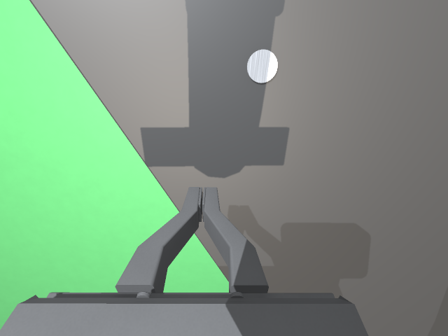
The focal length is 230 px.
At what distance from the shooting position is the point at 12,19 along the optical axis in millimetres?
860

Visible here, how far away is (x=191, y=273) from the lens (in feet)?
4.876

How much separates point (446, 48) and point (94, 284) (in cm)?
184.3

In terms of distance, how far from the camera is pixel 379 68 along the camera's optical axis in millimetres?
183

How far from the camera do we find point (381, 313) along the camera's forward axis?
32.4 cm

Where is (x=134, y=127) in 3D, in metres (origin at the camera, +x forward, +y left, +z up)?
(0.193, 0.074, 0.033)

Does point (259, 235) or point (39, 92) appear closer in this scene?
point (259, 235)

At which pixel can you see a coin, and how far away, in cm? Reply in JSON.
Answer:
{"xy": [262, 66], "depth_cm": 17.6}

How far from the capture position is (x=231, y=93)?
0.185m

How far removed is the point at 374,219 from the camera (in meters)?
0.250

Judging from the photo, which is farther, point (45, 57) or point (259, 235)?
point (45, 57)

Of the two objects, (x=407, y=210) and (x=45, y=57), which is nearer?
(x=407, y=210)

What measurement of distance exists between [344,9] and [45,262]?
1.798 meters

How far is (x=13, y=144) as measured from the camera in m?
1.062

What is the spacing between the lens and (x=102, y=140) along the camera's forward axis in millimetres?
1078

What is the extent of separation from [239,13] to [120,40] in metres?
0.086

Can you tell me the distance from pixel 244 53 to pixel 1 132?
1.330m

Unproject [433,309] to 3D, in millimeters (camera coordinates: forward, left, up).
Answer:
(328, -296, -200)
